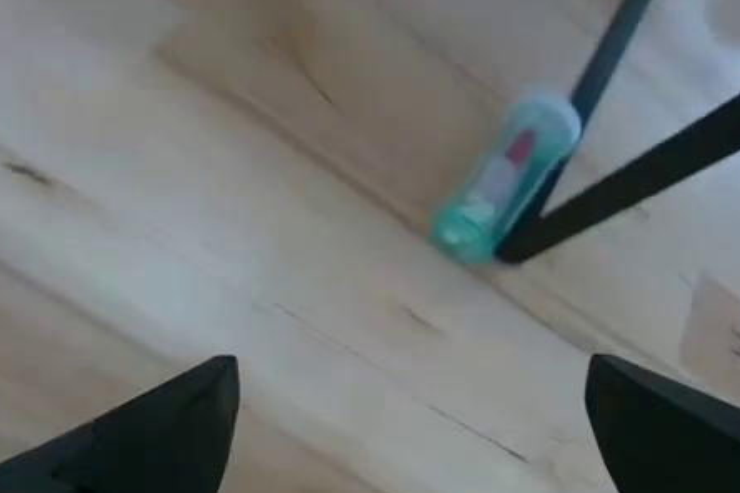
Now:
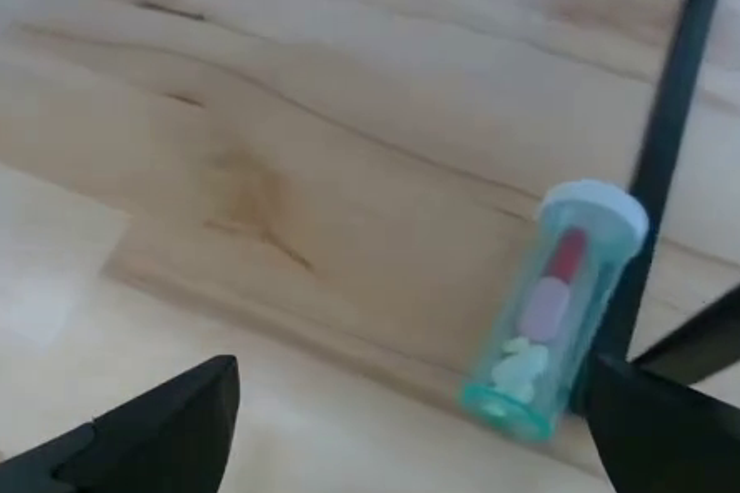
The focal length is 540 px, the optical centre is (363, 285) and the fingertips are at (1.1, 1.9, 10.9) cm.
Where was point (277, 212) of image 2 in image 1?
[308, 46]
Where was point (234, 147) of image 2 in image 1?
out of view
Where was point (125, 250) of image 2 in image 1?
[176, 43]
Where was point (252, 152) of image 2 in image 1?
out of view
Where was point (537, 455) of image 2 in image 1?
[471, 275]
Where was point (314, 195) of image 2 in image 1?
[339, 42]
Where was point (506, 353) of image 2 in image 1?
[467, 202]
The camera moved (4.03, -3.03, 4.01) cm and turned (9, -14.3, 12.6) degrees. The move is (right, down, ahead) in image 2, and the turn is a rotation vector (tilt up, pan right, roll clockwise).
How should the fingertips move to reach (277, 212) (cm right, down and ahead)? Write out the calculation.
Same point in image 1: (308, 46)
Lens distortion: small
With the camera's turn undone = (308, 46) rotated by (-9, 14.3, -12.6) degrees = (403, 144)
Disparity in x = 403 - 277 = 126 px
Pixels from centre = 403 - 363 = 40 px
Depth = (focal length · move right - pixels from centre · move ahead) / disparity = (540 · 4.03 - 40 · 4.01) / 126 = (2176.2 - 160.4) / 126 = 2015.8 / 126 = 16.0 cm
Right of the camera = (x - centre x) · depth / focal length = (277 - 363) · 16.0 / 540 = -2.5 cm
Down from the camera = (y - centre y) · depth / focal length = (212 - 285) · 16.0 / 540 = -2.2 cm
From the fingertips = (right, down, depth) - fingertips = (-2.5, -2.2, 16.0) - (1.1, 1.9, 10.9) = (-3.6, -4.1, 5.1) cm
Is that point where the fingertips would close? no
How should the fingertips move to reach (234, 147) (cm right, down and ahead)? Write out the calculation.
Same point in image 1: out of view, so can't triangulate
Estimated depth ≈ 17.0 cm
Right of the camera = (x - centre x) · depth / focal length = (234 - 363) · 17.0 / 540 = -4.1 cm
Down from the camera = (y - centre y) · depth / focal length = (147 - 285) · 17.0 / 540 = -4.3 cm
From the fingertips = (right, down, depth) - fingertips = (-4.1, -4.3, 17.0) - (1.1, 1.9, 10.9) = (-5.2, -6.2, 6.1) cm
Is that point where the fingertips would close? no
